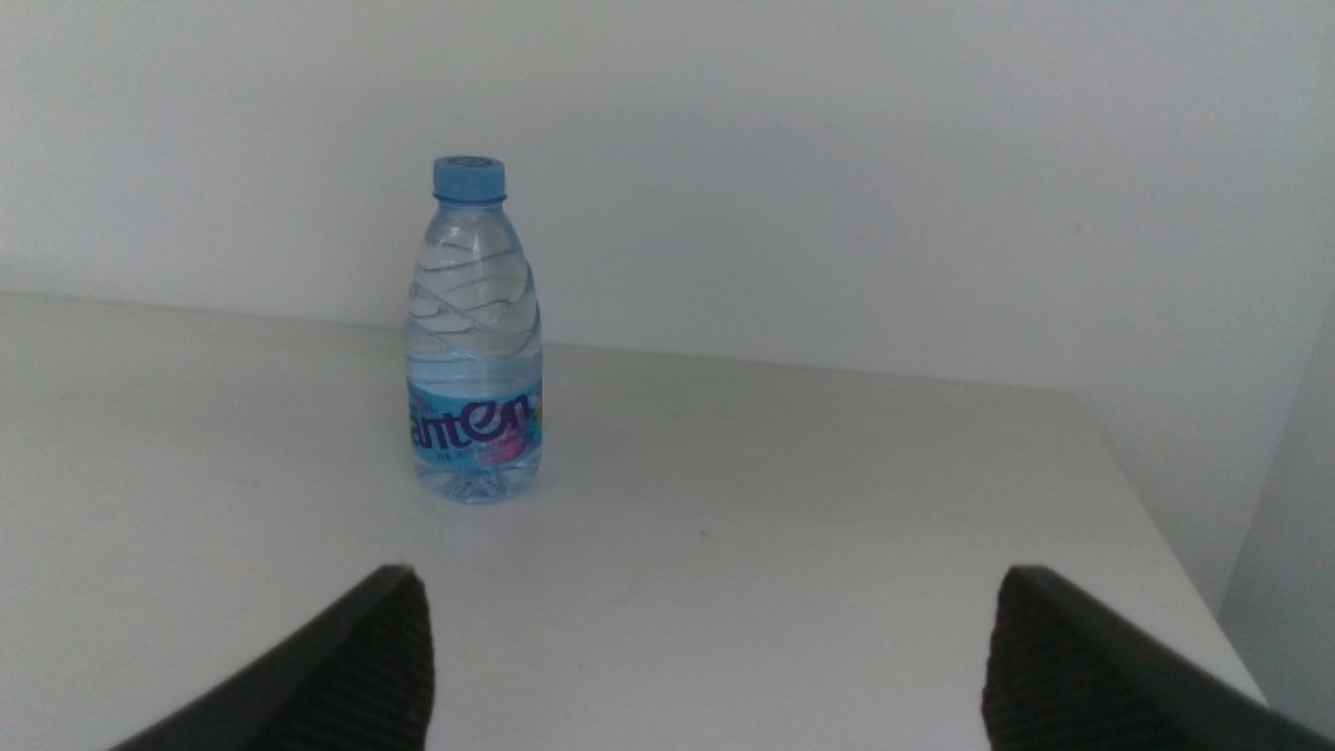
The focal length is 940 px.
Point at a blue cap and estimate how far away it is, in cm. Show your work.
Position in the image: (470, 176)
Edges: (434, 179), (503, 179)
Size in the image = 503 − 434 = 69 px
Real size ≈ 3.1 cm
Distance from the camera = focal length × real size / size in the image = 940 × 3.1 / 69 = 42.2 cm
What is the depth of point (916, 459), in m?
0.557
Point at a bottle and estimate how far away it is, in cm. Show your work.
Position in the image: (474, 320)
Edges: (473, 157), (473, 501)
Size in the image = 501 − 157 = 344 px
Real size ≈ 17.0 cm
Distance from the camera = focal length × real size / size in the image = 940 × 17.0 / 344 = 46.5 cm
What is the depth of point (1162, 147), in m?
0.583
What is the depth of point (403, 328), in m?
0.688
